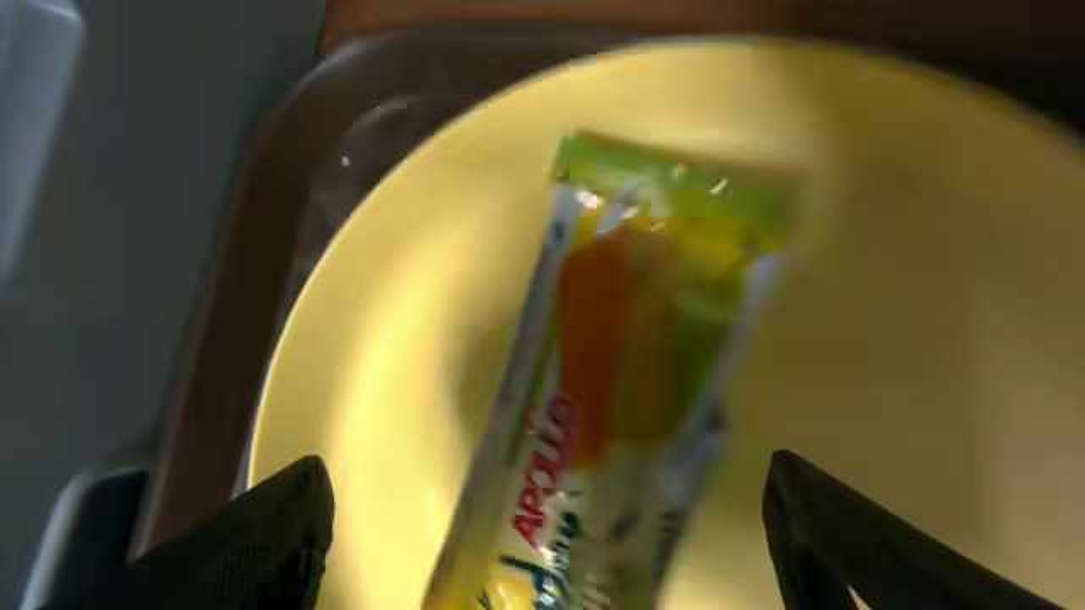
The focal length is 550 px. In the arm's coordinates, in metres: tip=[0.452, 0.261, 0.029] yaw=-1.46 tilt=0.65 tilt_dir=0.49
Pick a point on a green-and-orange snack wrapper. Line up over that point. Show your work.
Green-and-orange snack wrapper: at (628, 358)
Spot straight below the gripper: (562, 486)
Gap right in the picture ≈ 0.015 m
Gap up in the picture ≈ 0.027 m
Picture right, in the arm's axes = (cos(yaw), sin(yaw)) = (cos(-1.46), sin(-1.46)) = (0.111, -0.994)
Picture up, in the arm's axes = (-sin(yaw), cos(yaw)) = (0.994, 0.111)
Move = gap right * picture right + gap up * picture up = 0.015 * (0.111, -0.994) + 0.027 * (0.994, 0.111) = (0.029, -0.012) m
New position = tip + move = (0.452, 0.261) + (0.029, -0.012) = (0.481, 0.249) m
Length of the move = sqrt(0.029^2 + (-0.012)^2) = 0.031 m
Already lined up (within 0.02 m)? 0.031 >= 0.02, so no
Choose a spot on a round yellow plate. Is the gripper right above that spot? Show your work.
Round yellow plate: at (882, 255)
Spot straight below the gripper: (562, 486)
Gap right in the picture ≈ 0.065 m
Gap up in the picture ≈ 0.047 m
Picture right, in the arm's axes = (cos(yaw), sin(yaw)) = (cos(-1.46), sin(-1.46)) = (0.111, -0.994)
Picture up, in the arm's axes = (-sin(yaw), cos(yaw)) = (0.994, 0.111)
Move = gap right * picture right + gap up * picture up = 0.065 * (0.111, -0.994) + 0.047 * (0.994, 0.111) = (0.054, -0.059) m
New position = tip + move = (0.452, 0.261) + (0.054, -0.059) = (0.506, 0.202) m
Length of the move = sqrt(0.054^2 + (-0.059)^2) = 0.080 m
Lined up (within 0.02 m)? 0.080 >= 0.02, so no
